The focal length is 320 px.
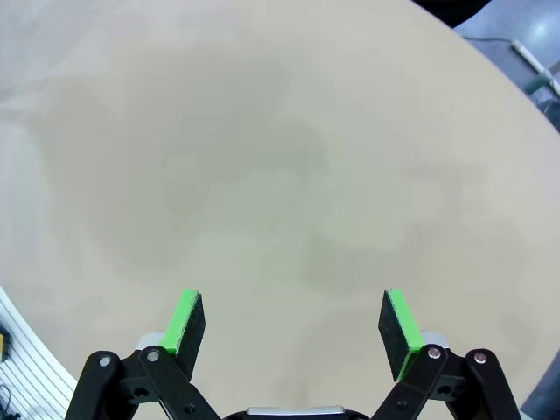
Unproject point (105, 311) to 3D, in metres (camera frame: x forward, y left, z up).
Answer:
(0.285, 0.183, -0.098)

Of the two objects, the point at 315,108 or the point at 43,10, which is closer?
the point at 315,108

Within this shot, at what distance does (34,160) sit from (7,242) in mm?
113

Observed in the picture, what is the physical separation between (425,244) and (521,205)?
0.436 ft

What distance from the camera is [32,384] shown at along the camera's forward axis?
0.285m

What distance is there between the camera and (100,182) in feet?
0.969

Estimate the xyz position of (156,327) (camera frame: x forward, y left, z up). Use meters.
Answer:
(0.282, 0.123, -0.108)

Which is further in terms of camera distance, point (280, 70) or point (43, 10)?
point (43, 10)

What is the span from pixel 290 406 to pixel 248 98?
0.305 meters

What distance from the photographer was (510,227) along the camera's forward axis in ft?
0.911

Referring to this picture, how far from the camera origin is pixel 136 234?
0.290 m

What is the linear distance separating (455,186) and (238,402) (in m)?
0.303

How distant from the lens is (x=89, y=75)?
1.006 feet

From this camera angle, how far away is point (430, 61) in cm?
29.5

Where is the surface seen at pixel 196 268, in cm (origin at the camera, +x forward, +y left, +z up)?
(28.5, 7.9, -4.7)

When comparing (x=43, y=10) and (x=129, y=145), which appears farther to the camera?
(x=43, y=10)

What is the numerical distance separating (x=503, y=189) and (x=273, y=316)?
273 millimetres

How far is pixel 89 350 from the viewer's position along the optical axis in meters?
0.282

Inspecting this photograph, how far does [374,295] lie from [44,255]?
0.361m

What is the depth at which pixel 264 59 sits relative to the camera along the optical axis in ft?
0.981

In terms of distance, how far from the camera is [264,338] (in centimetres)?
27.8
